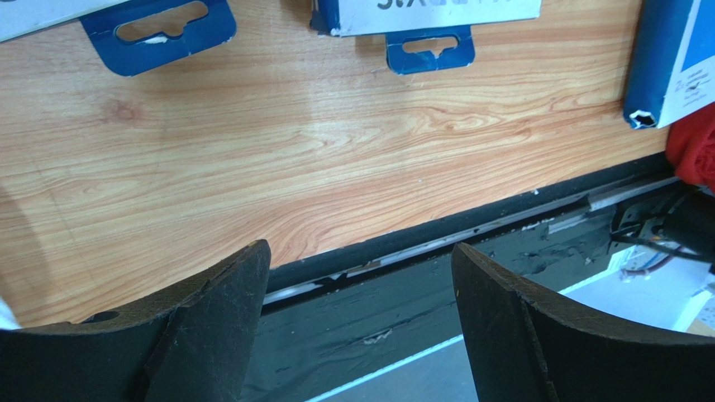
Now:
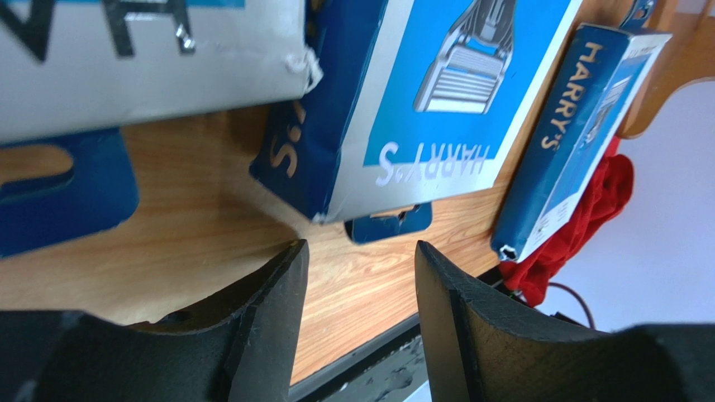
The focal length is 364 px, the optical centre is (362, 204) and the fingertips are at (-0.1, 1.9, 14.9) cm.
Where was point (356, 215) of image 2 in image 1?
[368, 33]
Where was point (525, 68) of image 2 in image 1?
out of view
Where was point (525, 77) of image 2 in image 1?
out of view
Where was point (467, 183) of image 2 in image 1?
[492, 9]
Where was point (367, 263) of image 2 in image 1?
[447, 120]
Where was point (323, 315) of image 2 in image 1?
[414, 165]
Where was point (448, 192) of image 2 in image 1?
[473, 19]
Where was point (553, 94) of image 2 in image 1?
out of view
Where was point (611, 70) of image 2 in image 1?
out of view
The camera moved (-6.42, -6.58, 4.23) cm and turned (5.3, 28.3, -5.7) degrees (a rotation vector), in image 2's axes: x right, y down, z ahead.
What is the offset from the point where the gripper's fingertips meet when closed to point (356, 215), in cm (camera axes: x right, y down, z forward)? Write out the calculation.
Match in image 1: (368, 33)
Lens distortion: small
With the camera's turn undone = (368, 33) rotated by (-5.3, -28.3, 5.7) degrees = (196, 49)
Shift in y = 49 - 215 = -166 px
Pixels from centre = 49 - 204 = -155 px
Depth = (focal length * move down - pixels from centre * move ahead) / shift = (364 * (-6.58) - (-155) * 4.23) / (-166) = (-2395.12 - (-655.65)) / (-166) = -1739.47 / (-166) = 10.5 cm
Right of the camera = (x - centre x) * depth / focal length = (356 - 362) * 10.5 / 364 = -0.2 cm
Down from the camera = (y - centre y) * depth / focal length = (215 - 204) * 10.5 / 364 = 0.3 cm
From the fingertips = (right, down, depth) - fingertips = (-0.2, 0.3, 10.5) - (-0.1, 1.9, 14.9) = (-0.1, -1.6, -4.4) cm
Between the fingers? no
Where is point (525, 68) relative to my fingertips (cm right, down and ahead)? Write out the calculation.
Match in image 1: out of view, so can't triangulate
Depth by eye: about 13.9 cm
Right of the camera = (x - centre x) * depth / focal length = (525 - 362) * 13.9 / 364 = 6.2 cm
Down from the camera = (y - centre y) * depth / focal length = (68 - 204) * 13.9 / 364 = -5.2 cm
From the fingertips = (right, down, depth) - fingertips = (6.2, -5.2, 13.9) - (-0.1, 1.9, 14.9) = (6.3, -7.1, -1.0) cm
Between the fingers? no
